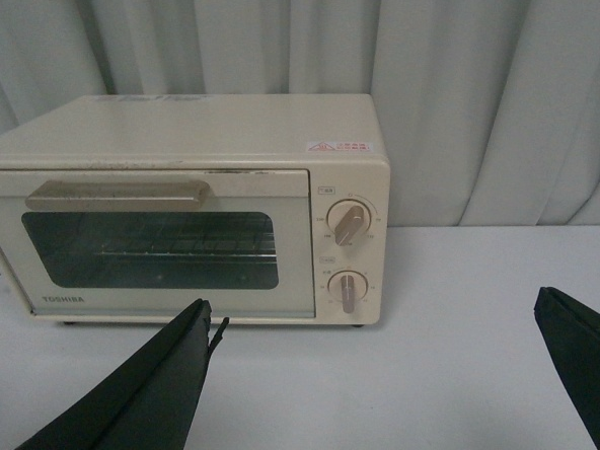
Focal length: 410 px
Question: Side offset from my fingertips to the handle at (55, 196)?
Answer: Just about 21.4 centimeters left.

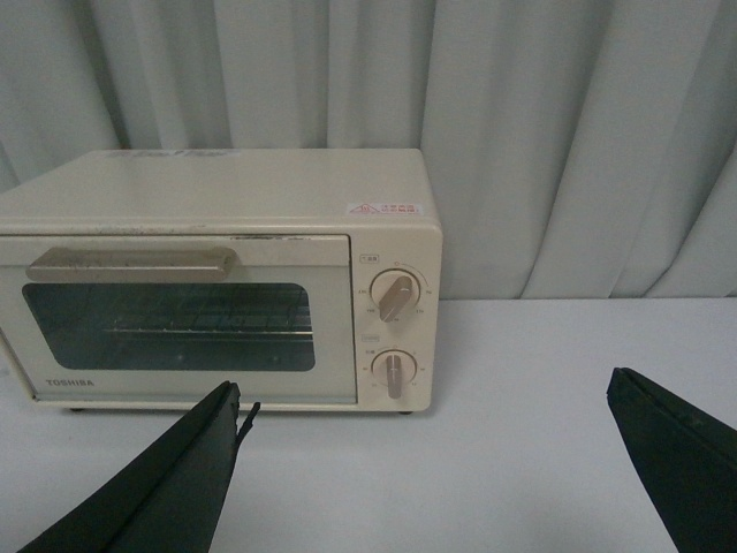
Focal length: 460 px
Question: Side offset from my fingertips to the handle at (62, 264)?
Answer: Just about 21.4 centimeters left.

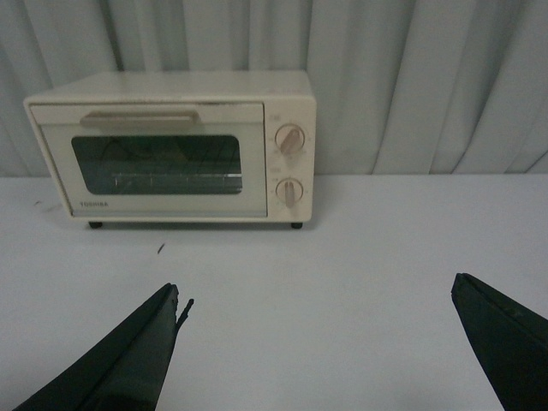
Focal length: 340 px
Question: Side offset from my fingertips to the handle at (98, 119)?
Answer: Just about 22.9 centimeters left.

